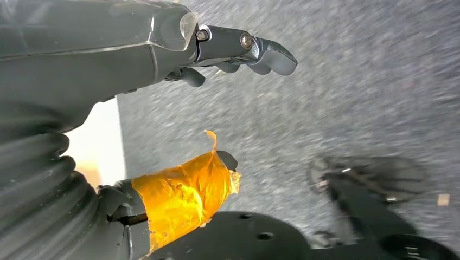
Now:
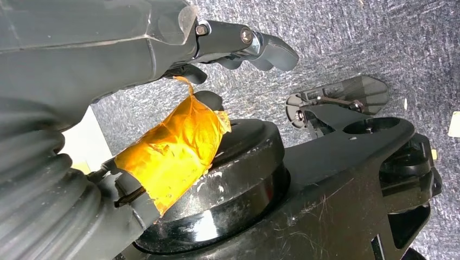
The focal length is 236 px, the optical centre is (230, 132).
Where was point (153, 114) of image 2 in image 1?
[173, 140]
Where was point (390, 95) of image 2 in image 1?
[426, 186]
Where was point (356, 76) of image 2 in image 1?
[389, 155]
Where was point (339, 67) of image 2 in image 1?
[373, 143]
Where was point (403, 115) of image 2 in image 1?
[438, 211]
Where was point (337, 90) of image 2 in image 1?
[367, 165]
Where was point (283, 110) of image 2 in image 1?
[305, 170]
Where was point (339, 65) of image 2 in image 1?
[373, 140]
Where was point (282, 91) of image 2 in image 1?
[308, 151]
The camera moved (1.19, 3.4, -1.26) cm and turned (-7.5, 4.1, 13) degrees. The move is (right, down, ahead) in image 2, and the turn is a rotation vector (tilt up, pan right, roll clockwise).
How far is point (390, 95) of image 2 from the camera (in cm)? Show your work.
Match in image 1: (426, 186)
Lens distortion: small
With the camera's turn undone = (426, 186) rotated by (7.5, -4.1, -13) degrees = (401, 112)
Disparity in y = 112 - 95 = 17 px
Pixels from centre = 112 - 132 = -20 px
Depth = (focal length * move down - pixels from centre * move ahead) / disparity = (236 * 3.4 - (-20) * (-1.26)) / 17 = (802.4 - 25.2) / 17 = 777.2 / 17 = 45.7 cm
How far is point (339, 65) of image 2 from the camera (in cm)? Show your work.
Match in image 1: (373, 140)
Lens distortion: small
With the camera's turn undone = (373, 140) rotated by (7.5, -4.1, -13) degrees = (347, 80)
Disparity in y = 80 - 65 = 15 px
Pixels from centre = 80 - 132 = -52 px
Depth = (focal length * move down - pixels from centre * move ahead) / disparity = (236 * 3.4 - (-52) * (-1.26)) / 15 = (802.4 - 65.52) / 15 = 736.88 / 15 = 49.1 cm
